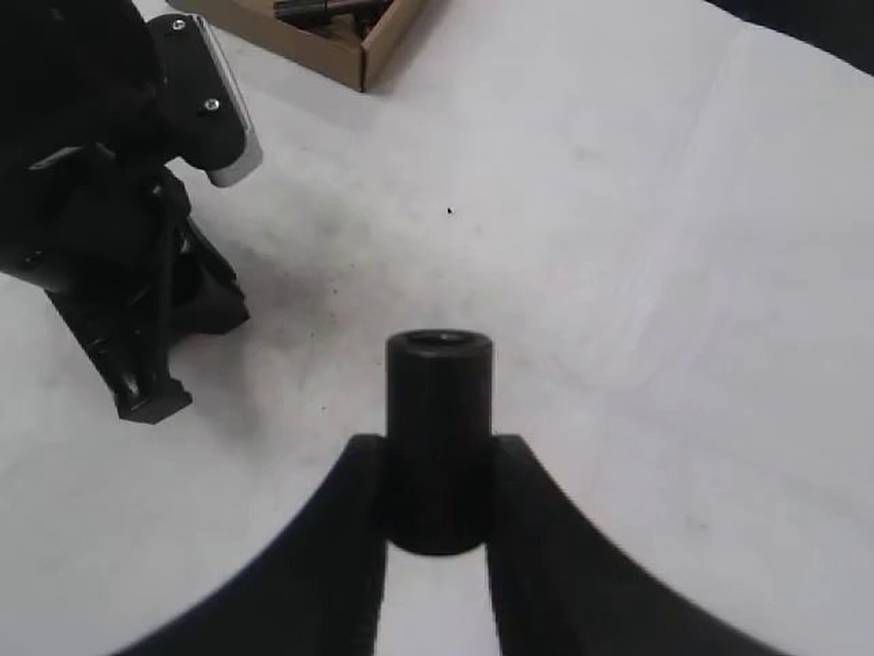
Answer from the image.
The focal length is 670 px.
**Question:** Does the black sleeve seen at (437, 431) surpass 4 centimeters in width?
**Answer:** no

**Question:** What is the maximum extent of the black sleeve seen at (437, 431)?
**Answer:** I make the black sleeve seen at (437, 431) about 4 centimeters.

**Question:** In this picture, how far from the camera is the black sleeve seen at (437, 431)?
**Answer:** It's 11 centimeters away.

